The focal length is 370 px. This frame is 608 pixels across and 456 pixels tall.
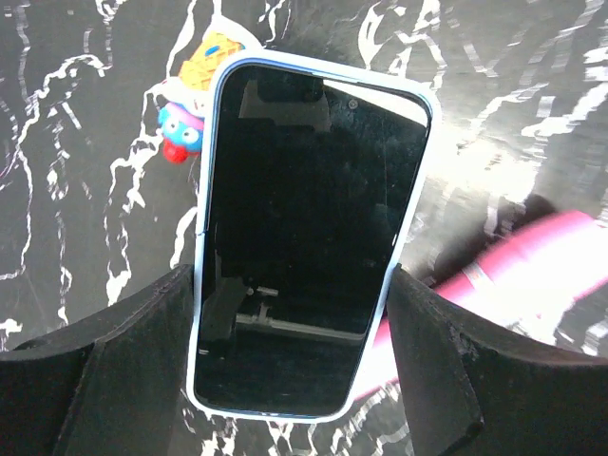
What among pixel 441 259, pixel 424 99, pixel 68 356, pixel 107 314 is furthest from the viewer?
pixel 441 259

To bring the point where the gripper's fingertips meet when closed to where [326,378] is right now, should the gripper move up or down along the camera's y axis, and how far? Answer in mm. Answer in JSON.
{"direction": "down", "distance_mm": 44}

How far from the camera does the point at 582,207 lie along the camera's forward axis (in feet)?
0.72

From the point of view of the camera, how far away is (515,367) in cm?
6.1

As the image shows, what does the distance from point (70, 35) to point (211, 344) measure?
0.20 m

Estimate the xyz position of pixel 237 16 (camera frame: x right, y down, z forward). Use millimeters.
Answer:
(-34, -120, 206)

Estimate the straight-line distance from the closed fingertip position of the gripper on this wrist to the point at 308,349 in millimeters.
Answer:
31

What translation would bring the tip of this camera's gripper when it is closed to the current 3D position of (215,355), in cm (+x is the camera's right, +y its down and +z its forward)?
(-3.1, 3.2, 0.0)

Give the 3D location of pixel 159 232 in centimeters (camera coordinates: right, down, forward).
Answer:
(-9.4, 0.1, 25.2)

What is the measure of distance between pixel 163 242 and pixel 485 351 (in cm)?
22.4

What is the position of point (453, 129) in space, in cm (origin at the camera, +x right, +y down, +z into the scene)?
(9.0, -5.9, 21.3)

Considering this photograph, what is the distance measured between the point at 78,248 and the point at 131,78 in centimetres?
12.5

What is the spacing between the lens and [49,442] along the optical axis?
6.2 cm

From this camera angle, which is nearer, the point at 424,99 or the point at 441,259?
the point at 424,99

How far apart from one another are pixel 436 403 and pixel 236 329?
0.08 meters

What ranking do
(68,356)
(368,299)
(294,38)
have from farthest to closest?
1. (294,38)
2. (368,299)
3. (68,356)

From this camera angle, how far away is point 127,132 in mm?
233

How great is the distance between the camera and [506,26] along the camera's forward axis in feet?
0.64

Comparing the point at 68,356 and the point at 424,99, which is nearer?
the point at 68,356

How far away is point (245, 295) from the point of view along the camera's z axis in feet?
0.46

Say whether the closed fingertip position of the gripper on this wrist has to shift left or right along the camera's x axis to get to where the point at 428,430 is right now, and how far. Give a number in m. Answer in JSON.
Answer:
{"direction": "right", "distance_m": 0.037}

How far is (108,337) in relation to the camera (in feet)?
0.25

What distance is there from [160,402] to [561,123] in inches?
9.45

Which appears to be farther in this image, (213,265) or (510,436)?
(213,265)

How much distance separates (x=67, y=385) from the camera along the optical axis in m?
0.06

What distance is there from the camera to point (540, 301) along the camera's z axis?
7.75 inches

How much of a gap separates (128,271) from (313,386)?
170 millimetres
